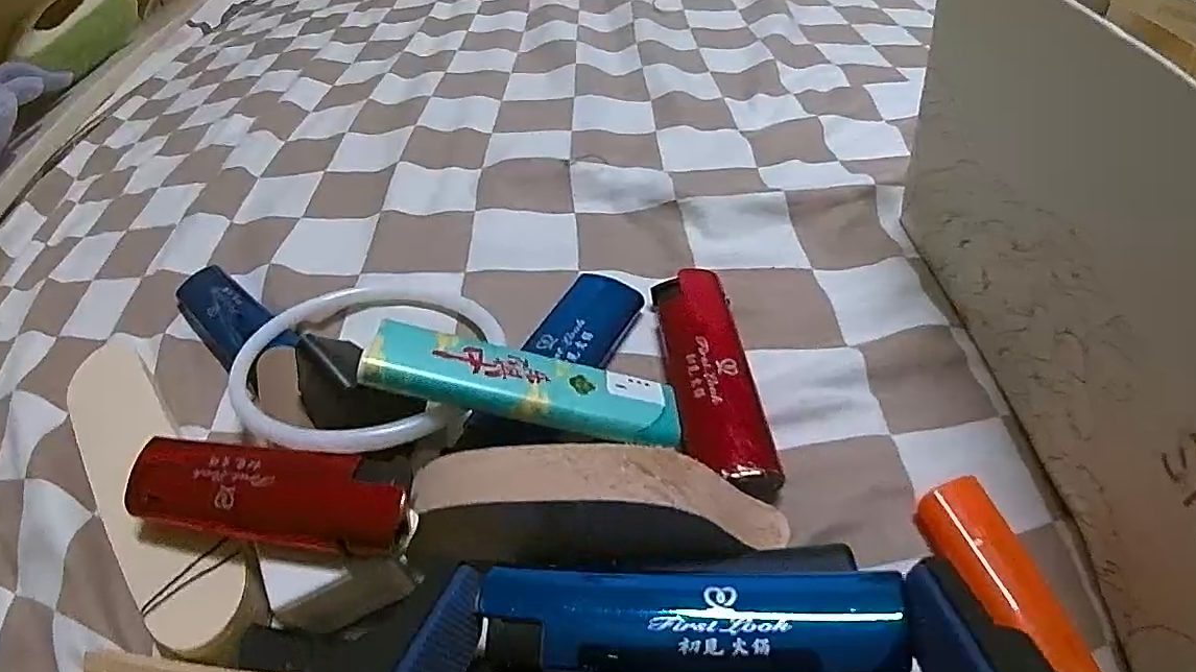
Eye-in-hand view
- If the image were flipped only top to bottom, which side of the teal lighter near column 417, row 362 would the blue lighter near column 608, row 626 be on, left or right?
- Right.
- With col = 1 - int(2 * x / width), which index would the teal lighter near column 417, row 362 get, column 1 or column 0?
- Column 1.
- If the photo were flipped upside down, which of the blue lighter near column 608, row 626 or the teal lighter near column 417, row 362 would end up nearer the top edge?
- The blue lighter.
